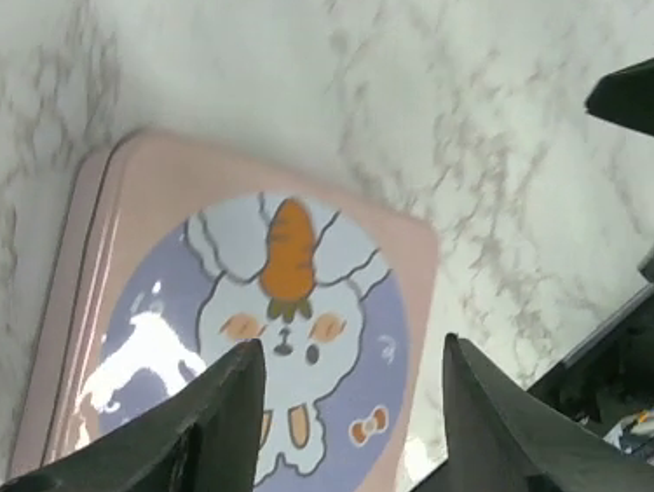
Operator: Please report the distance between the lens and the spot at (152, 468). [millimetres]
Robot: 79 millimetres.
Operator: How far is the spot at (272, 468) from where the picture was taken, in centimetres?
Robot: 31.5 centimetres.
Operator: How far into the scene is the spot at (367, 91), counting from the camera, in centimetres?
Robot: 41.9 centimetres.
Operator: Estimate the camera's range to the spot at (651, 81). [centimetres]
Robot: 23.1 centimetres.
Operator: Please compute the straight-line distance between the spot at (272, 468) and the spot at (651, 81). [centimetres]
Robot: 22.6 centimetres.
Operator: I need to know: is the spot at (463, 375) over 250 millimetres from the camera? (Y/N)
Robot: N.
